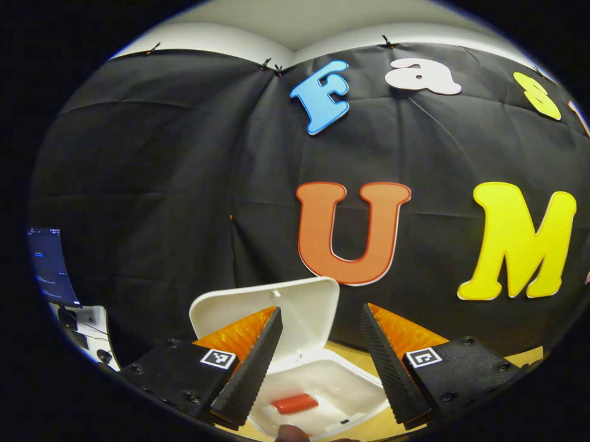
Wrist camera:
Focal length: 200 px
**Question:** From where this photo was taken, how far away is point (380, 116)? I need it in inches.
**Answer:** 16.6 inches

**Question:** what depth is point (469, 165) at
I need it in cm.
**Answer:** 27.8 centimetres

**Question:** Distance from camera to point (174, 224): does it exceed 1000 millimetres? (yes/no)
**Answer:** no

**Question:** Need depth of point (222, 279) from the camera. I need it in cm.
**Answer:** 68.5 centimetres

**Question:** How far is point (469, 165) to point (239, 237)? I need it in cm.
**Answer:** 72.7 centimetres

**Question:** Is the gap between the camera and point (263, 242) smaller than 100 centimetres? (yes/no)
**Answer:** yes

